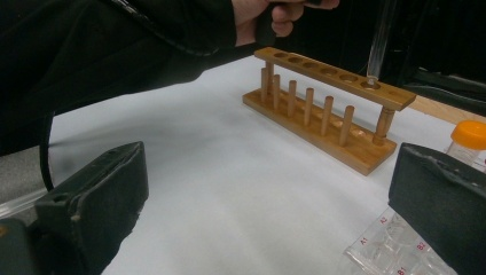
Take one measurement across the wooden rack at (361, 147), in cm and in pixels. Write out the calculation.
True size ≈ 10.7 cm
Edges: (311, 143), (337, 68)
Size in pixels = √((337 − 311)² + (143 − 68)²) = 79 px
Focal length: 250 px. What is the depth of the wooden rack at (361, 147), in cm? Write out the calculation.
Distance from the camera = focal length × true size ÷ size in pixels = 250 × 10.7 ÷ 79 = 33.9 cm
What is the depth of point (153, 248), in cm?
23.7
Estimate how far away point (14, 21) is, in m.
0.21
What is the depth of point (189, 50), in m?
0.27
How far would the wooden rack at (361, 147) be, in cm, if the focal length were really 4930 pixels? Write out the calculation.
Distance from the camera = focal length × true size ÷ size in pixels = 4930 × 10.7 ÷ 79 = 667.7 cm
